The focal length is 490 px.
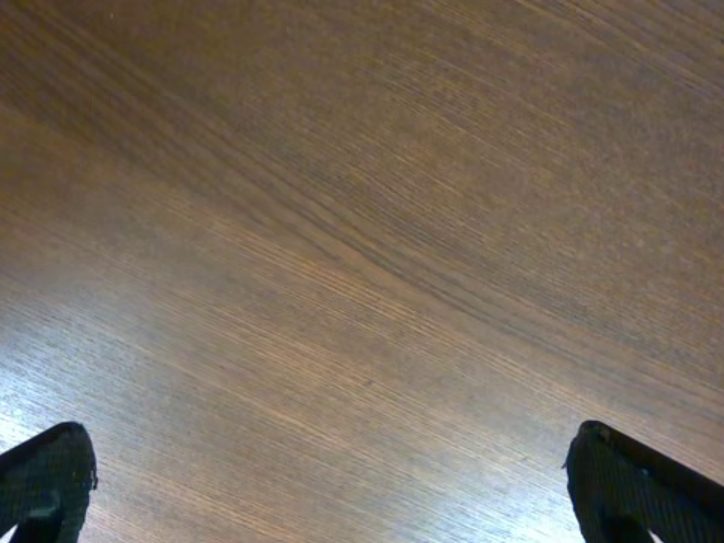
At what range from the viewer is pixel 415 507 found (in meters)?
0.307

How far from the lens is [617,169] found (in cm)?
27.9

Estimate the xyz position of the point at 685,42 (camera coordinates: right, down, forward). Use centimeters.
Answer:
(17.3, -12.3, 27.0)

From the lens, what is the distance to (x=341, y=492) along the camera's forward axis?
0.304 metres

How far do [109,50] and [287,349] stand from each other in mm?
194

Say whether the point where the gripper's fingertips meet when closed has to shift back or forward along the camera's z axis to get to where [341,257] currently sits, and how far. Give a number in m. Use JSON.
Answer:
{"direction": "forward", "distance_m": 0.187}

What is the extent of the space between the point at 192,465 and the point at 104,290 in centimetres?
12.0

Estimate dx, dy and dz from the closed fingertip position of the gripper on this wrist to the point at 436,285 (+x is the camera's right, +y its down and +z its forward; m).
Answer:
(0.048, -0.026, 0.191)

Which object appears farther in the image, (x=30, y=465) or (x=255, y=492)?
(x=255, y=492)

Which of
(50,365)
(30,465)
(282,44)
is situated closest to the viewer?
(30,465)

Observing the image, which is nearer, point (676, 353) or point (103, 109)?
point (103, 109)

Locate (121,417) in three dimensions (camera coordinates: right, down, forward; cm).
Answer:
(-14.8, 9.0, 29.2)

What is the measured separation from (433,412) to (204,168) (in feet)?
0.644

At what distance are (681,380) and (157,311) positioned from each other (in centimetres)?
31.4

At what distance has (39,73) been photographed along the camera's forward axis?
0.261m

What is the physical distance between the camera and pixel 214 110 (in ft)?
0.878

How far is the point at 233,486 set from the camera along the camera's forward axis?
0.301 m

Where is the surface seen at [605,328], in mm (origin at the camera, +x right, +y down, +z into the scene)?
(142, 33, 292)

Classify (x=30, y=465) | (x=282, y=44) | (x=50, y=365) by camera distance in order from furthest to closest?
(x=50, y=365) > (x=282, y=44) > (x=30, y=465)

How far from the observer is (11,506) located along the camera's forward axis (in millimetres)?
69

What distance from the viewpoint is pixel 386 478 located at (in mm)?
303

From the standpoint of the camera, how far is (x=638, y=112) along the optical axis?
27.4 cm

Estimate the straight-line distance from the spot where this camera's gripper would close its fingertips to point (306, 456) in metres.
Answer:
0.222

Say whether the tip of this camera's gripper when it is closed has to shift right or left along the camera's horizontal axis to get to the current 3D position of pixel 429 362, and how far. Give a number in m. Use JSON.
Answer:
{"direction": "right", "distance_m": 0.045}

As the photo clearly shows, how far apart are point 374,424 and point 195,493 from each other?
122mm

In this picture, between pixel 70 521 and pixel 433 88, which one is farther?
pixel 433 88

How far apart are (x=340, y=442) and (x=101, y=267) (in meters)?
0.176
